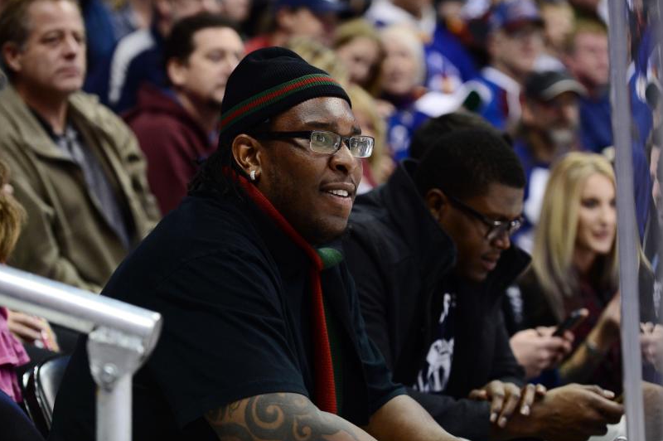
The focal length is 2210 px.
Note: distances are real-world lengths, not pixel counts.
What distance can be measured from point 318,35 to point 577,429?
24.8 ft

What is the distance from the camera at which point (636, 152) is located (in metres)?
4.03

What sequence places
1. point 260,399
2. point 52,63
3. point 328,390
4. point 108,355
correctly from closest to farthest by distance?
point 108,355
point 260,399
point 328,390
point 52,63

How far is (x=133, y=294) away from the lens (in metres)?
4.94

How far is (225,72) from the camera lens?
11.0 meters

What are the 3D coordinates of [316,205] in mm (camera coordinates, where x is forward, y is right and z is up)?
(5524, -38, 36)

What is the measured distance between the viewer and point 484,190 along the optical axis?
753 centimetres

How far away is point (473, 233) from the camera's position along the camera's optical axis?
24.9 feet

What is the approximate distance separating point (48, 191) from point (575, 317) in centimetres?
218

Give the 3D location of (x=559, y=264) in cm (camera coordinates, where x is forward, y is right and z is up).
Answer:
(1034, 107, -21)

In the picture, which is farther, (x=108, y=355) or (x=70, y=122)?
(x=70, y=122)

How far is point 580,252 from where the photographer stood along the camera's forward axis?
34.8 ft

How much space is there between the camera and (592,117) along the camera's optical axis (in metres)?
16.4

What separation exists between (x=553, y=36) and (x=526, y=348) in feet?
35.2

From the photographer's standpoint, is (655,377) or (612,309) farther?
(612,309)

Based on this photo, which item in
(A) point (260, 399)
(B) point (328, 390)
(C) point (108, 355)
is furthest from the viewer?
(B) point (328, 390)

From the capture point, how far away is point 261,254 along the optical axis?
5.19 meters

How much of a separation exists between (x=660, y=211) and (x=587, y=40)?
46.8ft

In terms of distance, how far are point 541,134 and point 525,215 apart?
3.75 feet

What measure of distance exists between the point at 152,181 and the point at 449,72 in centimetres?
690

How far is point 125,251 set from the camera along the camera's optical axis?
939cm

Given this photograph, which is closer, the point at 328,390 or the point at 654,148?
the point at 654,148

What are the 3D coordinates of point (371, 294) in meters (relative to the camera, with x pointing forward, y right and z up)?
(7.04, 0.13, -0.24)
